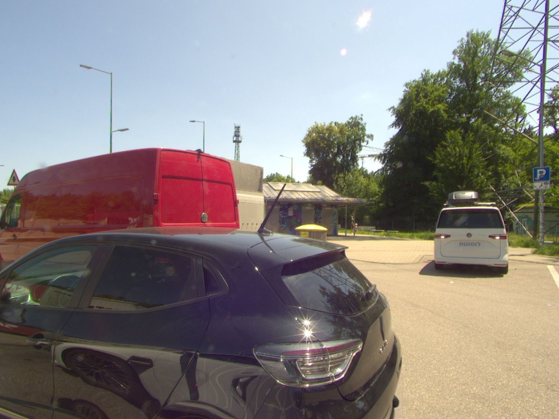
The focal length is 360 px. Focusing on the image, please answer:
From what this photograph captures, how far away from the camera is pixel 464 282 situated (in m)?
9.11

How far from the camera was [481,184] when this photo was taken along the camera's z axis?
108 feet

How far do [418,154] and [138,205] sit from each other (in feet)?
179

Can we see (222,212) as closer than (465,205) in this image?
Yes

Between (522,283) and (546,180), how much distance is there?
9658 mm

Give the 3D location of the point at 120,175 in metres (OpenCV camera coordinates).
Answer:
(-2.38, -0.49, 5.28)

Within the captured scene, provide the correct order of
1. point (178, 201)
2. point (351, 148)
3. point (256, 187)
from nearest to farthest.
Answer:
1. point (178, 201)
2. point (256, 187)
3. point (351, 148)

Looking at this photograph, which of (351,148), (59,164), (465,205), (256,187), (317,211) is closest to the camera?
(59,164)

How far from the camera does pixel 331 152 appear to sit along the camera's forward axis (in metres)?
65.4

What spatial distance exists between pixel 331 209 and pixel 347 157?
114ft

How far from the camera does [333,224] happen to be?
30648 millimetres

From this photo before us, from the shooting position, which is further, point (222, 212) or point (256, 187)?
point (256, 187)

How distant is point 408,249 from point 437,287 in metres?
11.1

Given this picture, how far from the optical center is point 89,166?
19.2 ft

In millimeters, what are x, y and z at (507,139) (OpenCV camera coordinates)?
(33407, -9767, 54538)

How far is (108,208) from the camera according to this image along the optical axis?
5344 mm

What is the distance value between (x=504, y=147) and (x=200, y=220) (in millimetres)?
56716

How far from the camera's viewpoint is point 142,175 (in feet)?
16.4

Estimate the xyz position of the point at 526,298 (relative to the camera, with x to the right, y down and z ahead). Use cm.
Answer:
(476, 166, 714)

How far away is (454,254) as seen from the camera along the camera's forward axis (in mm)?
10331

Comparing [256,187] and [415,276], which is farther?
[415,276]

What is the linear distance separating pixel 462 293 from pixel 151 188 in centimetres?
650

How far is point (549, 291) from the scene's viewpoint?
7847 mm
